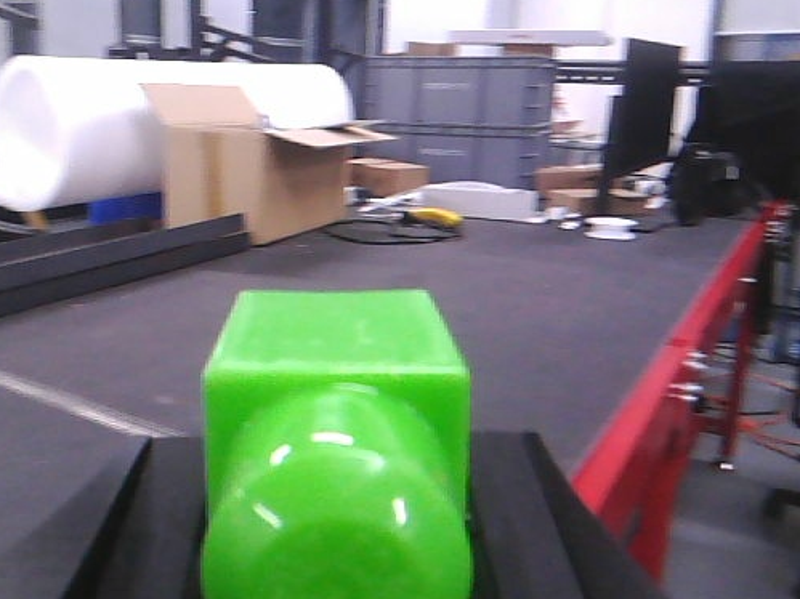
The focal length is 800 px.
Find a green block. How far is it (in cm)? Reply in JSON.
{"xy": [337, 553], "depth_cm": 8.1}
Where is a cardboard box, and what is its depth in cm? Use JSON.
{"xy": [228, 164], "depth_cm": 170.5}
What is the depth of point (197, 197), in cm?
174.9
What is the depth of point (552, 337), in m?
1.179
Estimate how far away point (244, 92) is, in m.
2.098
